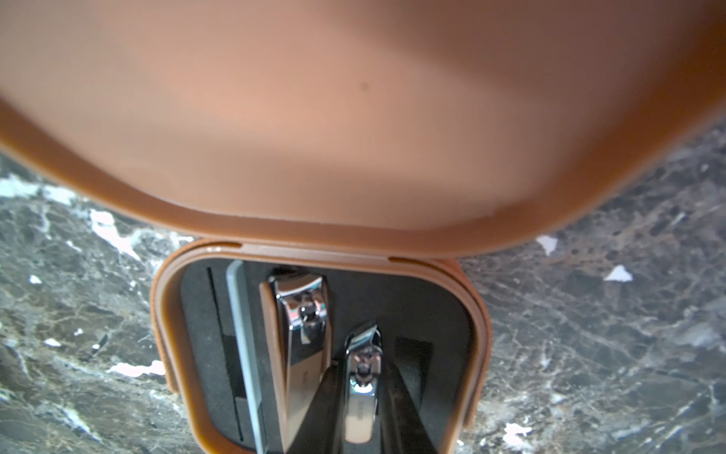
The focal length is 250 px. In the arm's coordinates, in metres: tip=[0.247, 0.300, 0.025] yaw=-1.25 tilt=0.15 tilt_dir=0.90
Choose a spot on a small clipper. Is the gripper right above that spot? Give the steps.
Small clipper: at (361, 388)
Where the gripper would land: (361, 378)
Error right in the picture ≈ 0.000 m
Error up in the picture ≈ 0.004 m
Picture right, in the arm's axes = (cos(yaw), sin(yaw)) = (cos(-1.25), sin(-1.25)) = (0.315, -0.949)
Picture up, in the arm's axes = (-sin(yaw), cos(yaw)) = (0.949, 0.315)
Move = error right × picture right + error up × picture up = 0.000 × (0.315, -0.949) + 0.004 × (0.949, 0.315) = (0.004, 0.001) m
Target = tip + move = (0.247, 0.300) + (0.004, 0.001) = (0.251, 0.301) m
Distance to move = √(0.004² + 0.001²) = 0.004 m
Lined up (within 0.02 m)? 0.004 < 0.02, so yes
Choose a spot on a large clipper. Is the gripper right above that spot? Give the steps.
Large clipper: at (302, 339)
Where the gripper would land: (361, 378)
Error right in the picture ≈ -0.019 m
Error up in the picture ≈ 0.022 m
Picture right, in the arm's axes = (cos(yaw), sin(yaw)) = (cos(-1.25), sin(-1.25)) = (0.315, -0.949)
Picture up, in the arm's axes = (-sin(yaw), cos(yaw)) = (0.949, 0.315)
Move = error right × picture right + error up × picture up = -0.019 × (0.315, -0.949) + 0.022 × (0.949, 0.315) = (0.015, 0.025) m
Target = tip + move = (0.247, 0.300) + (0.015, 0.025) = (0.262, 0.325) m
Distance to move = √(0.015² + 0.025²) = 0.029 m
Lined up (within 0.02 m)? 0.029 ≥ 0.02, so no
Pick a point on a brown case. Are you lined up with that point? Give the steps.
Brown case: at (481, 333)
Where the gripper would land: (361, 378)
Error right in the picture ≈ 0.036 m
Error up in the picture ≈ 0.027 m
Picture right, in the arm's axes = (cos(yaw), sin(yaw)) = (cos(-1.25), sin(-1.25)) = (0.315, -0.949)
Picture up, in the arm's axes = (-sin(yaw), cos(yaw)) = (0.949, 0.315)
Move = error right × picture right + error up × picture up = 0.036 × (0.315, -0.949) + 0.027 × (0.949, 0.315) = (0.037, -0.026) m
Target = tip + move = (0.247, 0.300) + (0.037, -0.026) = (0.284, 0.274) m
Distance to move = √(0.037² + (-0.026)²) = 0.045 m
Lined up (within 0.02 m)? 0.045 ≥ 0.02, so no
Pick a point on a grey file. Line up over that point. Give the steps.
Grey file: at (243, 333)
Where the gripper would land: (361, 378)
Error right in the picture ≈ -0.041 m
Error up in the picture ≈ 0.020 m
Picture right, in the arm's axes = (cos(yaw), sin(yaw)) = (cos(-1.25), sin(-1.25)) = (0.315, -0.949)
Picture up, in the arm's axes = (-sin(yaw), cos(yaw)) = (0.949, 0.315)
Move = error right × picture right + error up × picture up = -0.041 × (0.315, -0.949) + 0.020 × (0.949, 0.315) = (0.006, 0.045) m
Target = tip + move = (0.247, 0.300) + (0.006, 0.045) = (0.253, 0.345) m
Distance to move = √(0.006² + 0.045²) = 0.045 m
Lined up to begin with (within 0.02 m)? 0.045 ≥ 0.02, so no
